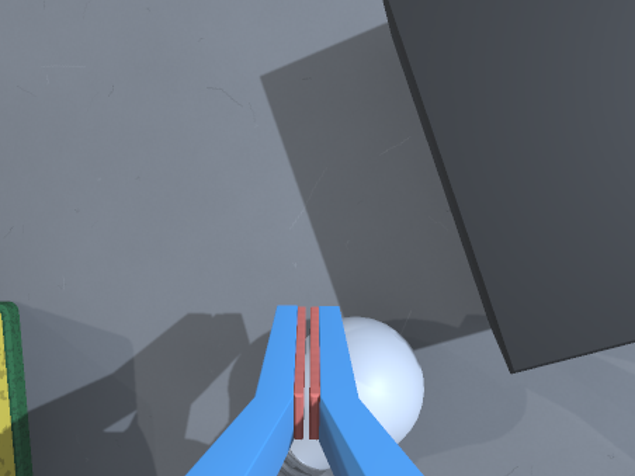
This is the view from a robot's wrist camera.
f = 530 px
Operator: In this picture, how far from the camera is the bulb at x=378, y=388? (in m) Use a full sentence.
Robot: By my estimate, the bulb at x=378, y=388 is 0.115 meters from the camera.
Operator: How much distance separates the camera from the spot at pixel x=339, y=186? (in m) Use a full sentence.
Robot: The spot at pixel x=339, y=186 is at a depth of 0.143 meters.
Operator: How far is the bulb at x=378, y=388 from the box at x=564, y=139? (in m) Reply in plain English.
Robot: Straight-line distance, the bulb at x=378, y=388 to the box at x=564, y=139: 0.062 meters.
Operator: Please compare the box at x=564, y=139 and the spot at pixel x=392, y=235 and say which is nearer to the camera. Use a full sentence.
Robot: Weighing the box at x=564, y=139 against the spot at pixel x=392, y=235 for camera distance, the nearer is the box at x=564, y=139.
